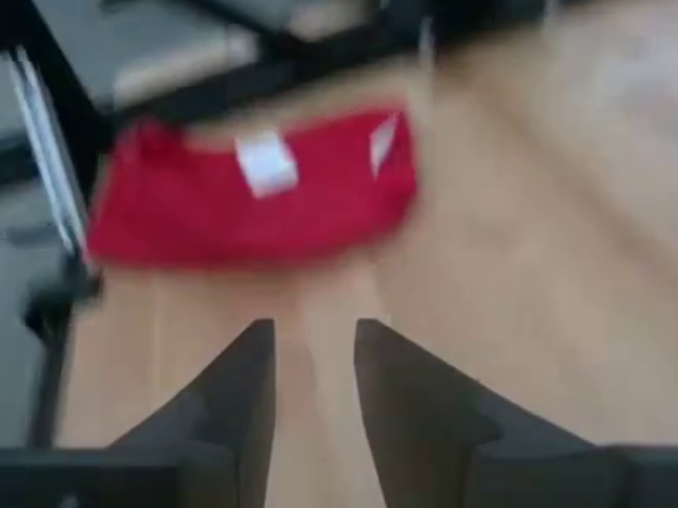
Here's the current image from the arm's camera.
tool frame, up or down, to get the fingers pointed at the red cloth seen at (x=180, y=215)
It's down in the gripper's frame.
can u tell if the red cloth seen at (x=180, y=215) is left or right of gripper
I'd say left.
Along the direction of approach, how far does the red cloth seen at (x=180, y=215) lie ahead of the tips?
Around 19.8 cm forward.
